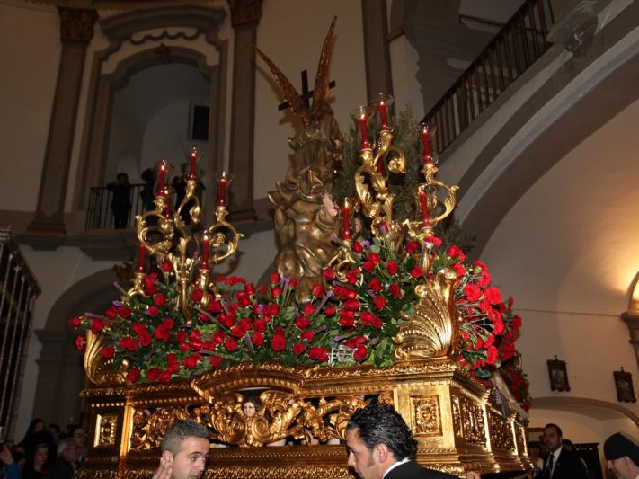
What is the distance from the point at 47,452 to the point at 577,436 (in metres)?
7.32

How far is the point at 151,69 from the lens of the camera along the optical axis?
44.4ft

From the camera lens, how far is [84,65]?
12.7m

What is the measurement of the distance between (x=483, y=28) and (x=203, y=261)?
9.66 m

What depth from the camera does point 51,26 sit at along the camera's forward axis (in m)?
12.8

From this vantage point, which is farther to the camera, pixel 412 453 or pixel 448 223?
pixel 448 223

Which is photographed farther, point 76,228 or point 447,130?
point 76,228

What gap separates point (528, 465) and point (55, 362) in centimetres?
876

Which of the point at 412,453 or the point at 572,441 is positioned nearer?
the point at 412,453

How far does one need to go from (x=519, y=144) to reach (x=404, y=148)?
1.36 m

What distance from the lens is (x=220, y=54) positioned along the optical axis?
1258cm

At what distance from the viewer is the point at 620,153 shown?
6.65 metres

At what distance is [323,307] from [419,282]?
2.02 feet

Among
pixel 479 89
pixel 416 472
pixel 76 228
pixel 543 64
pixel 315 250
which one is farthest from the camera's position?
pixel 76 228

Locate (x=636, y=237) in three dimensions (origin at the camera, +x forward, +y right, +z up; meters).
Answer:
(8.23, 4.07, 0.02)

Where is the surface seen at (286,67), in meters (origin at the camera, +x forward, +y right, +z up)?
(11.59, -0.61, 3.12)

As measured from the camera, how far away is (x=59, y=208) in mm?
11320

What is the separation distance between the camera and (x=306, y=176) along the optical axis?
4.72 meters

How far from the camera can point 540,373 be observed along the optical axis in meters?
8.87

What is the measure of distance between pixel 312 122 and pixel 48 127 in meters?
8.59

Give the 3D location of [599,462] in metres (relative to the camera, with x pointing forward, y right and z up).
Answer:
(8.95, 3.91, -3.12)

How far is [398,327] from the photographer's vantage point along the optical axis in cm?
283

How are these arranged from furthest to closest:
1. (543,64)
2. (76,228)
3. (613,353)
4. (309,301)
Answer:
1. (76,228)
2. (613,353)
3. (543,64)
4. (309,301)
